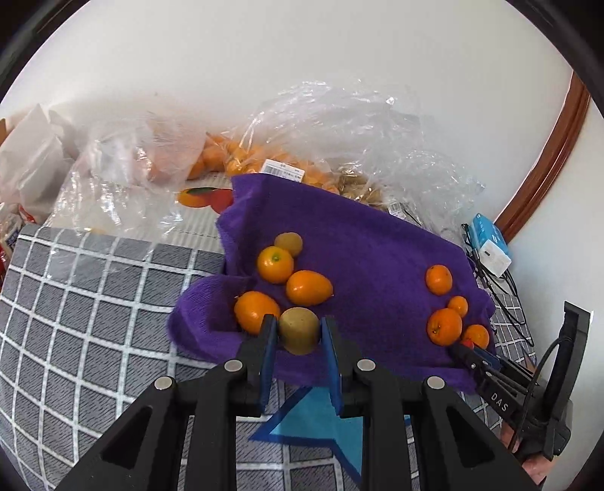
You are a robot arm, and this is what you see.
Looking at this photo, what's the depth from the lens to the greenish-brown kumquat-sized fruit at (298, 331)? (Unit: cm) ~10.7 centimeters.
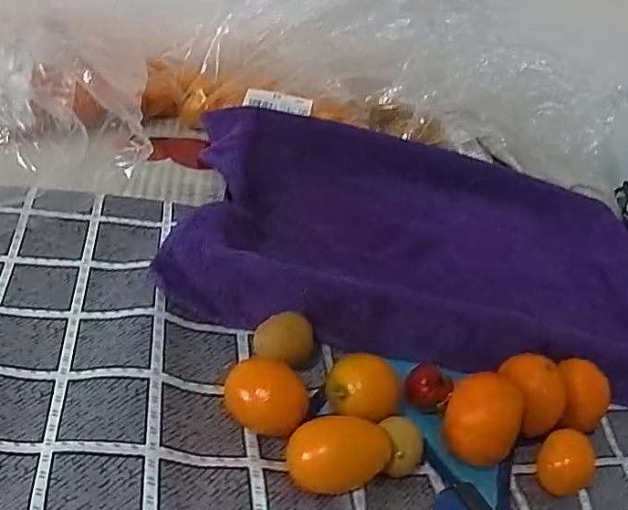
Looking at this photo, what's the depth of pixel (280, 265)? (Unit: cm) ~26.3 centimeters.
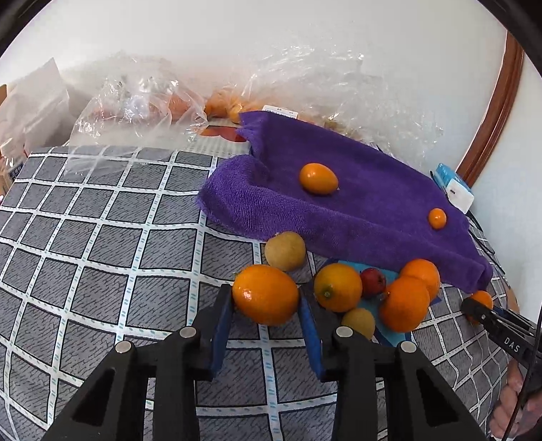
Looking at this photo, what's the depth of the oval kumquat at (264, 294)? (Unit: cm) ~10.0 centimeters.
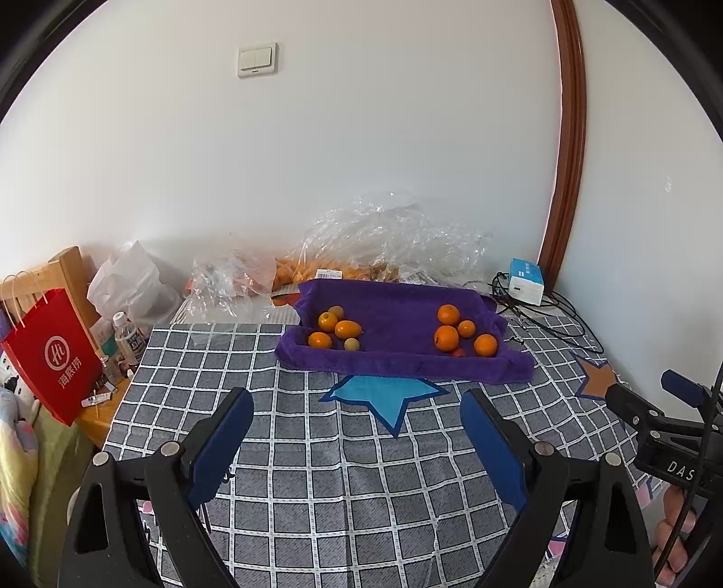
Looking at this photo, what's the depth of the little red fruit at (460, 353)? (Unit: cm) ~40.2 centimeters.
